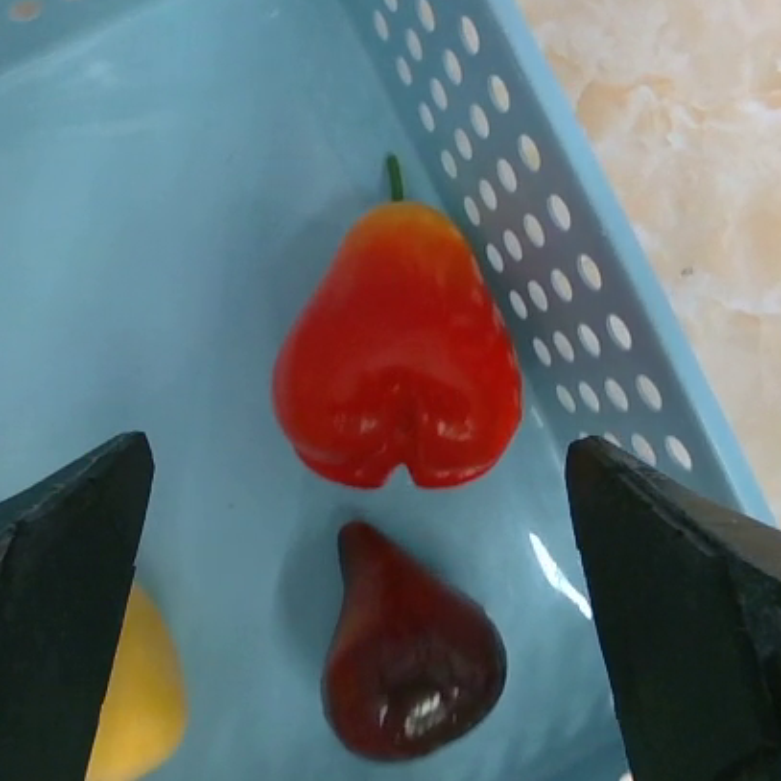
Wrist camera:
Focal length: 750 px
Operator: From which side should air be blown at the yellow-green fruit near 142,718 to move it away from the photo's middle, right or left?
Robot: right
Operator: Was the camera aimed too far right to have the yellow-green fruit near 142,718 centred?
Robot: yes
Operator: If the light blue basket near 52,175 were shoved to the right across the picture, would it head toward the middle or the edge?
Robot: the middle
